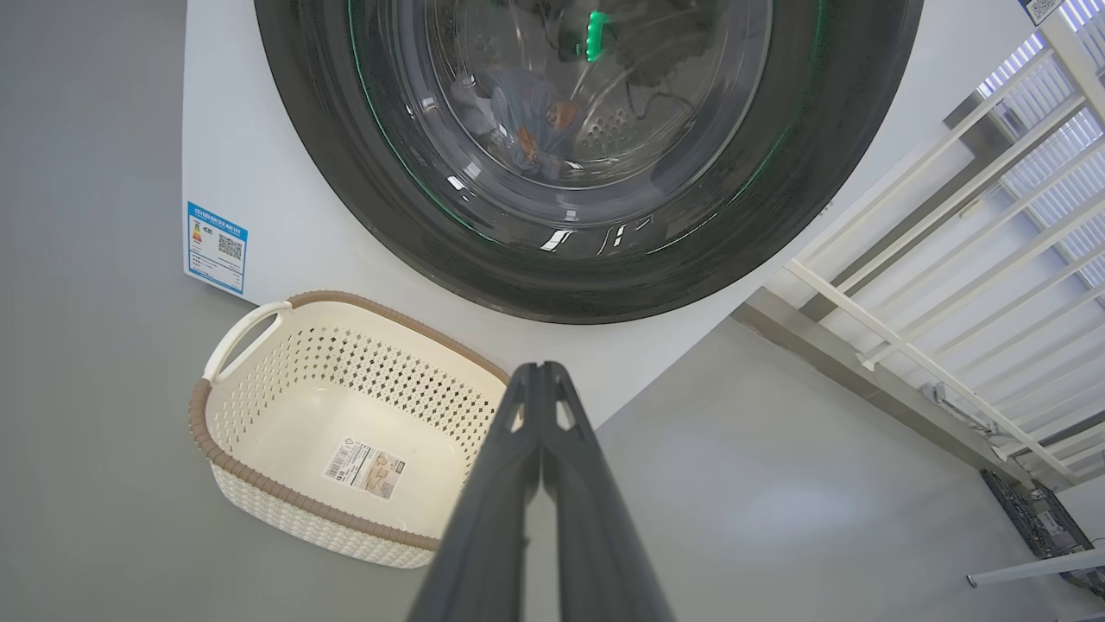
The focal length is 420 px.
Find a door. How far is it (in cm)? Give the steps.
Pixel: (415, 208)
Opposite edges: (315, 162), (857, 162)
Size in pixels = 857 - 315 = 542 px
Real size ~ 43.2 cm
Depth = focal length * real size / size in pixels = 420 * 43.2 / 542 = 33.5 cm
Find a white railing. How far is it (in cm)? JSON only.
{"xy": [949, 258], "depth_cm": 119.9}
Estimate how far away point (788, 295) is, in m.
1.419
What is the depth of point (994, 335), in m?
1.340
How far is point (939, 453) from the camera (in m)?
1.424
